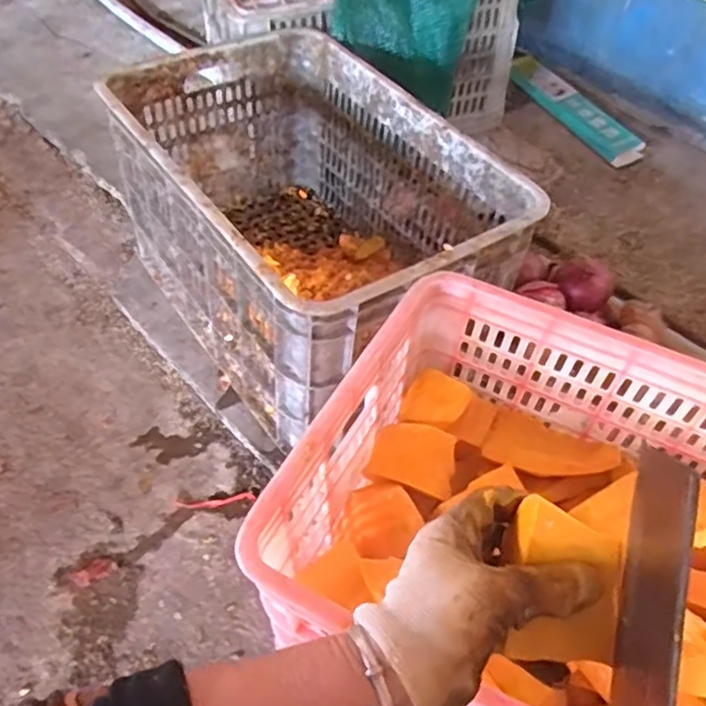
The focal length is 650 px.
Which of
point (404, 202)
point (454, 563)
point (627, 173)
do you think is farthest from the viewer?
point (627, 173)

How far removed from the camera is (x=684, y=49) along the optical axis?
1.142m

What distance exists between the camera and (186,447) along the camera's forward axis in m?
0.916

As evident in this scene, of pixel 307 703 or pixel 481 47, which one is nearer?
pixel 307 703

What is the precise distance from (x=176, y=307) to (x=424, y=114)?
45.6cm

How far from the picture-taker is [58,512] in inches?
34.12

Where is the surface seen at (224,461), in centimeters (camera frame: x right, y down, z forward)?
(-17.7, 14.9, 89.8)

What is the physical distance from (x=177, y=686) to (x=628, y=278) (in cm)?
95.9

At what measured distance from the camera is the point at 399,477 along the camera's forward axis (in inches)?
25.92

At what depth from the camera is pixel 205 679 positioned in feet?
1.029

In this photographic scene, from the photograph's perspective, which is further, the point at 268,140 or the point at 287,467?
the point at 268,140

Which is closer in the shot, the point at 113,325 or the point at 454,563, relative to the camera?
the point at 454,563

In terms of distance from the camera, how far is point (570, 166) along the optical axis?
1.246 m

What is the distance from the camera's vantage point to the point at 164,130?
3.208ft

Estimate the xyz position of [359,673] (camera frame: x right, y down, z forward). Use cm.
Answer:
(0.3, 15.0, 30.4)

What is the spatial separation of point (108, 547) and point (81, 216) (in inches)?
25.01

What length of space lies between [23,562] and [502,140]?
107.3 centimetres

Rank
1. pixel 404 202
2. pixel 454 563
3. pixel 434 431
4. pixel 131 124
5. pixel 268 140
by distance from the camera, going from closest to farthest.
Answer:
pixel 454 563, pixel 434 431, pixel 131 124, pixel 404 202, pixel 268 140

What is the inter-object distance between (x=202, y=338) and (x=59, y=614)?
0.397 meters

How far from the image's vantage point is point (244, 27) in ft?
3.195

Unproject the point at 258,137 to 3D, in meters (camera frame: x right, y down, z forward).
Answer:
(-0.156, -0.358, 1.077)

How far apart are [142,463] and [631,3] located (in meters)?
1.155

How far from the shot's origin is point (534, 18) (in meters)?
1.338
